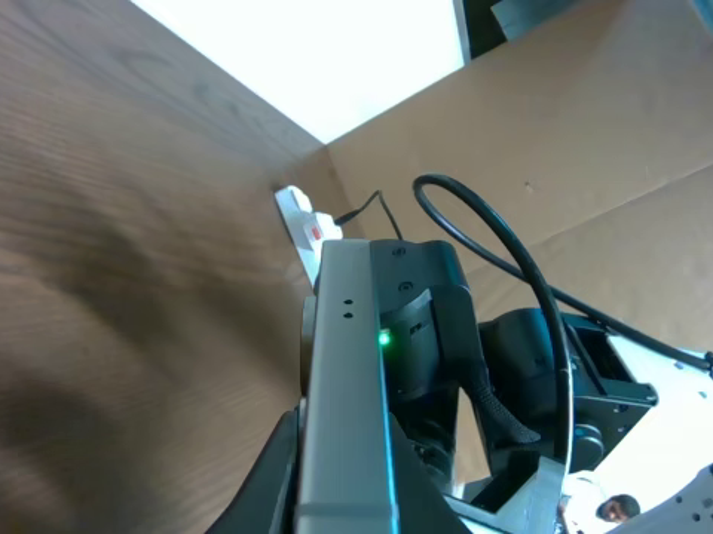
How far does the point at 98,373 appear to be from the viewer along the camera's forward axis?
29.0 cm

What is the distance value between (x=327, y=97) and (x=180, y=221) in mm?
569

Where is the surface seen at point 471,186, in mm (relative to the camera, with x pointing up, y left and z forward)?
(166, -236, 992)

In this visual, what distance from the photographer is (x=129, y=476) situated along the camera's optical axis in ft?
0.91

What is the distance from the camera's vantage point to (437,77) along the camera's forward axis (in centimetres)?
102.5

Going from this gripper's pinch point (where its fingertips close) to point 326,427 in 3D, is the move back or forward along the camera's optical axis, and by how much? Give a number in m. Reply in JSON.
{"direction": "back", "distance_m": 0.018}

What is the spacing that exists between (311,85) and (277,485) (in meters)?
0.88

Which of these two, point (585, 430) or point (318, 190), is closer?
point (585, 430)

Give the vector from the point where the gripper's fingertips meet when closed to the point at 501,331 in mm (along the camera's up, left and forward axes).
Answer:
(0, -78, 161)

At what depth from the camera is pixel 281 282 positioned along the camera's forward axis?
1.939ft

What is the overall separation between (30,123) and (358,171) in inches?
30.95

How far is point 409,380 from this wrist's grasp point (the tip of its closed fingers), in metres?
0.13

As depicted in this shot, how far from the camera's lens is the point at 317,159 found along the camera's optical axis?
1.01 m

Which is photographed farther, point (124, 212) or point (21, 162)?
point (124, 212)

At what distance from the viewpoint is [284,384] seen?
0.49 metres

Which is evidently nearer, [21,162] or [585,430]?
[585,430]

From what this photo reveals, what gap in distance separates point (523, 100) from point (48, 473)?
985mm

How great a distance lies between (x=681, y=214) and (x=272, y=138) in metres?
0.75

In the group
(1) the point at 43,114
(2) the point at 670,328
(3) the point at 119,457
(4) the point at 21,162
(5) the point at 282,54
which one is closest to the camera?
(3) the point at 119,457

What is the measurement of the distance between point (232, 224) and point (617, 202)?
738 millimetres

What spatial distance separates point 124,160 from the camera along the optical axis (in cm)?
40.3

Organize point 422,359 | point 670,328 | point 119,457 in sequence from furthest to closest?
point 670,328 → point 119,457 → point 422,359

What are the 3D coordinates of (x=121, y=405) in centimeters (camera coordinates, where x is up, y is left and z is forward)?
(-8.5, 14.5, 29.4)

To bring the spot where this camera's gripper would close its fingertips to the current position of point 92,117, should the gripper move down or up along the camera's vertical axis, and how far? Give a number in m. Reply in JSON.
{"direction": "up", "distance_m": 0.155}

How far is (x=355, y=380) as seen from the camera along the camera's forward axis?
8.6cm

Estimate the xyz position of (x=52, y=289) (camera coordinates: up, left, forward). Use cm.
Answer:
(-1.4, 18.1, 28.4)

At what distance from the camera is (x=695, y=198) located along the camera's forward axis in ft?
2.88
